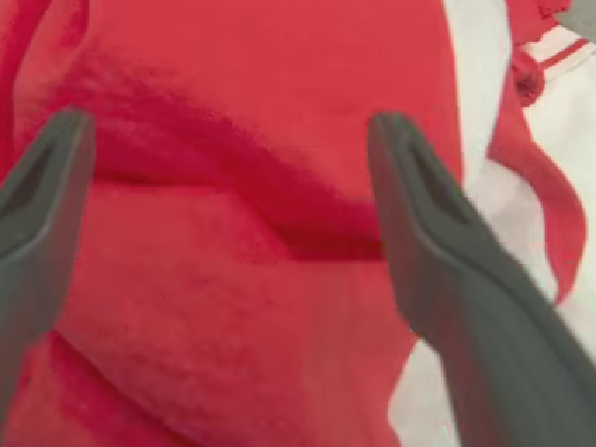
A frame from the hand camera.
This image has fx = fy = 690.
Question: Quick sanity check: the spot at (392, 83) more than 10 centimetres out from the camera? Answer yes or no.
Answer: yes

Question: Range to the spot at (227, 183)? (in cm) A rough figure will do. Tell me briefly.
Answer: Roughly 12 centimetres.

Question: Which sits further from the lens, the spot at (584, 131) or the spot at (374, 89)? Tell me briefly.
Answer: Looks like the spot at (584, 131).

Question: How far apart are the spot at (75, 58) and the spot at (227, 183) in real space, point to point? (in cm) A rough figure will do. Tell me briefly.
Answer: About 3 centimetres apart.

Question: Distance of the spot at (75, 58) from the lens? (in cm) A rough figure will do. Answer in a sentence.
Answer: Its depth is about 11 centimetres.

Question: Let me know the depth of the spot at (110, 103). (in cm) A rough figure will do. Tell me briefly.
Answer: 11 centimetres or so.

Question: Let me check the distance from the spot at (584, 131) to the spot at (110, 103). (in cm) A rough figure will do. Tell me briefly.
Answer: About 17 centimetres.

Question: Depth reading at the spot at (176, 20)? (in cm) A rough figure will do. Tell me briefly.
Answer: Approximately 12 centimetres.

